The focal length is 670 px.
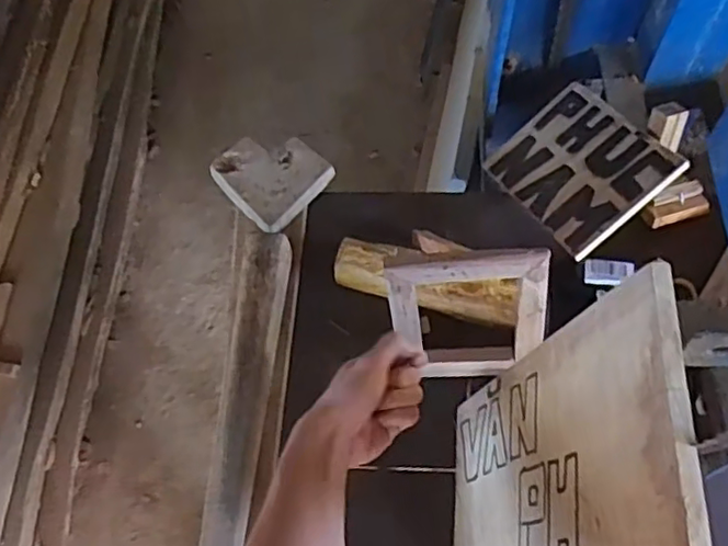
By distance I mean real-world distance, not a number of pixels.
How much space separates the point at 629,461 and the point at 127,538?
1245 millimetres

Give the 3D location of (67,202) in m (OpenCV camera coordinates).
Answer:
(-0.632, -0.151, 1.436)

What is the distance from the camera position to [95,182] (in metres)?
1.499

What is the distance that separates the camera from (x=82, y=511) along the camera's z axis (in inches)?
54.01

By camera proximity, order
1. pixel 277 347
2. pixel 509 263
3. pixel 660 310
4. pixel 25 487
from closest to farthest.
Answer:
pixel 660 310
pixel 509 263
pixel 277 347
pixel 25 487

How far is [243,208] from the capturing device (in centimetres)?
77.3

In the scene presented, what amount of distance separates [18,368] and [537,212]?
97.5 centimetres

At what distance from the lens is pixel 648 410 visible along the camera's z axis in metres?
0.363

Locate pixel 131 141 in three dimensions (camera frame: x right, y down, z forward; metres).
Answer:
(-0.548, -0.309, 1.585)

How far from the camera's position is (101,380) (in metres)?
1.443

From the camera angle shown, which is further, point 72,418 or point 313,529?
point 72,418

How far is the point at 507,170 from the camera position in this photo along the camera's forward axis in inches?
31.34

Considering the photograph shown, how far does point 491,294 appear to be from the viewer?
2.290 ft

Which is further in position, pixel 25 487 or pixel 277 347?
pixel 25 487

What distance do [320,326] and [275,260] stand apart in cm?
8.7

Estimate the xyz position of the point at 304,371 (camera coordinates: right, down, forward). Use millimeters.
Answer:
(-64, 105, 719)

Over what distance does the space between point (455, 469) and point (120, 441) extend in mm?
987

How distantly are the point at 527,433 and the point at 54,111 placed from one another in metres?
1.336

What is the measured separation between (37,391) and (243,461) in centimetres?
86.5

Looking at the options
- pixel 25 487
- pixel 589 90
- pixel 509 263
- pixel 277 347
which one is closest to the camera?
pixel 509 263

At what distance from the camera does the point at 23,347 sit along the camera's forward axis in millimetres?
1305

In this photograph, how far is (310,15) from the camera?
1828mm

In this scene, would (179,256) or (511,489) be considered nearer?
(511,489)
